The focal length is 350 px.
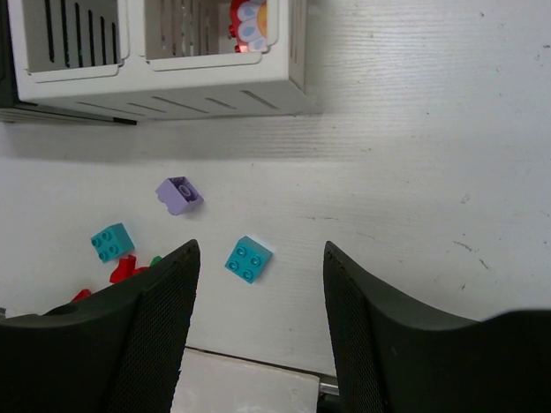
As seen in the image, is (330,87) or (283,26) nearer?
(283,26)

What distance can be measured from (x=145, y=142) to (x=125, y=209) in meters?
0.077

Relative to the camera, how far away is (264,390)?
356mm

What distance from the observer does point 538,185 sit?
0.883 ft

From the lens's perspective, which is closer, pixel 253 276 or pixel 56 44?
pixel 56 44

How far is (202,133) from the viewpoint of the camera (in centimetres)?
34.0

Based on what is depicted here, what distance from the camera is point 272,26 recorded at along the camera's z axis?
0.180m

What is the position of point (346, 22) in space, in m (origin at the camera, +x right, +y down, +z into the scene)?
(0.060, -0.155, 0.291)

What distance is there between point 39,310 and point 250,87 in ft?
1.373

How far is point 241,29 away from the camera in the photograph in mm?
258

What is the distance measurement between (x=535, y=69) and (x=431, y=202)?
12.3cm

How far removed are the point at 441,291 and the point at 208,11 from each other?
305 millimetres

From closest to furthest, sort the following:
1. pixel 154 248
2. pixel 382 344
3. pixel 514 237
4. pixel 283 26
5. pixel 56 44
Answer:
pixel 382 344
pixel 283 26
pixel 56 44
pixel 514 237
pixel 154 248

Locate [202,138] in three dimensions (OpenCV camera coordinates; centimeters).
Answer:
(-7.2, -6.7, 34.1)

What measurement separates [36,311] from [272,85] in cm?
43.6

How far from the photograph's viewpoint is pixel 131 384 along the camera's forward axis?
0.258ft

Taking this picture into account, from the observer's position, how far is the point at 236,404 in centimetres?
36.8

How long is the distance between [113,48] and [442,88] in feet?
0.926

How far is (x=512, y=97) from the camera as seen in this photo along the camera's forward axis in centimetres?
26.6

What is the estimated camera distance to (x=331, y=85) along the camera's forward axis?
30.1 centimetres

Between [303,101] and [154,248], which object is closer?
[303,101]

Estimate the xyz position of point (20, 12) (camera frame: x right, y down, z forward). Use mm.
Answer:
(-165, -125, 222)

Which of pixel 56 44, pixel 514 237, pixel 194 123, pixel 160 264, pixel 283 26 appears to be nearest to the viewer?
pixel 160 264
